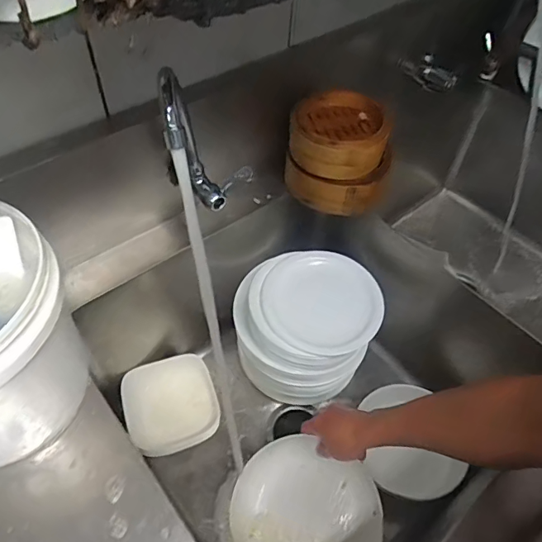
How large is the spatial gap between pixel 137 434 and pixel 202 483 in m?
0.142

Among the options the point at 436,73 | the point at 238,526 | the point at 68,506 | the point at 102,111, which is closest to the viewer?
the point at 68,506

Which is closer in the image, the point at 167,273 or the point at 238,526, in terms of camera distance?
the point at 238,526

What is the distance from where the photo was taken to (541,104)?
0.905 meters

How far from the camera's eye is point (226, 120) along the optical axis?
0.722 metres

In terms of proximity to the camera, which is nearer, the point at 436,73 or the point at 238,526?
the point at 238,526

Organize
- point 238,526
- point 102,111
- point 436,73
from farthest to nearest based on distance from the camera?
point 436,73
point 238,526
point 102,111

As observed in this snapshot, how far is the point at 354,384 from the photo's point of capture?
0.921m

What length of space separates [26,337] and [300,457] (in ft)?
1.597

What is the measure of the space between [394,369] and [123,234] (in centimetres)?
56.9

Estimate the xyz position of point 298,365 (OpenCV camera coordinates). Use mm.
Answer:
(43, 147, 730)

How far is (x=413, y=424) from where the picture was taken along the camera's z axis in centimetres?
54.9

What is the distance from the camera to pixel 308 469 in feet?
2.414

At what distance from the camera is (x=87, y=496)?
0.488 m

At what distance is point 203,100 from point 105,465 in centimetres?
49.4

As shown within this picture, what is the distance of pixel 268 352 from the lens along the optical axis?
73.1 centimetres

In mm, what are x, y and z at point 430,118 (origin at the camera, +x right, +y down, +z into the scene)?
(410, -393, 1216)

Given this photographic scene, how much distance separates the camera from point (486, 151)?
1.155m

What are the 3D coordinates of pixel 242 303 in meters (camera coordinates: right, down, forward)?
(-0.046, 0.052, 0.756)

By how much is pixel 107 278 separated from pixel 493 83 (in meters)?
0.924

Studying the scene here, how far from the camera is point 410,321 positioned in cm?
93.3

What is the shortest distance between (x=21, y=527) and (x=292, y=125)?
58.5 centimetres

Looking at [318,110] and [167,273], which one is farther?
[167,273]
